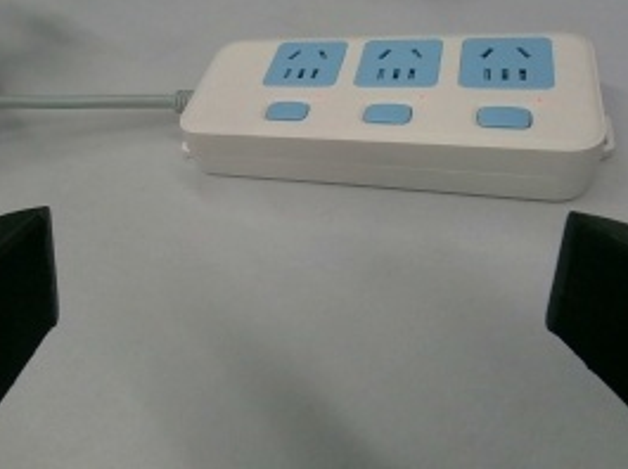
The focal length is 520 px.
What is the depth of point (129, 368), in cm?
18.9
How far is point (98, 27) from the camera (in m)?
0.39
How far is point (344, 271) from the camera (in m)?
0.19
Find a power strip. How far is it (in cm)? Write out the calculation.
Location: (449, 114)
Edge pixels: (183, 117), (605, 117)
Span in the image = 605 - 183 = 422 px
Real span ≈ 16.4 cm
Depth = focal length · real span / span in the image = 520 · 16.4 / 422 = 20.2 cm
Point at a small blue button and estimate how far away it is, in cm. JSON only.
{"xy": [498, 117], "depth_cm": 18.9}
